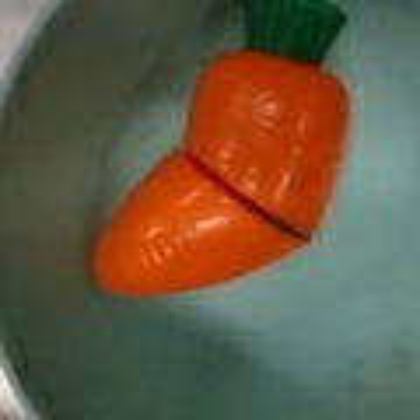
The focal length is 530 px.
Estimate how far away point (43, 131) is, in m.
0.10
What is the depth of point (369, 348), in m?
0.15
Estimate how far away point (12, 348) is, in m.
0.10
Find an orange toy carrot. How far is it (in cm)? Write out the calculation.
Position in the image: (253, 176)
Opposite edges: (171, 292), (342, 19)
Span in pixels = √((342 - 171)² + (292 - 19)²) = 322 px
Physical span ≈ 6.6 cm
Distance = focal length · physical span / span in pixels = 530 · 6.6 / 322 = 10.9 cm
